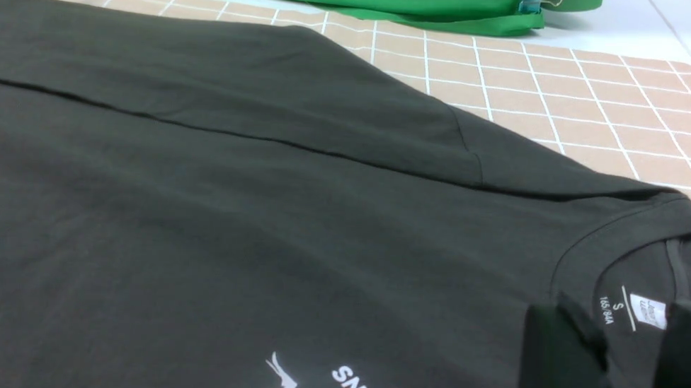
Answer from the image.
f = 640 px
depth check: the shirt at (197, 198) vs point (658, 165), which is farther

Point (658, 165)

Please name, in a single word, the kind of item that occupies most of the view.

Clothing

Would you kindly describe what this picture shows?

A dark grey garment with a printed size label inside its neckline lies spread over a surface with a tan and white grid pattern, with green material at the top edge and dark gripper fingers at the bottom right.

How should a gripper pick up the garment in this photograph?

It should pinch a fold or edge of the fabric gently and lift slowly.

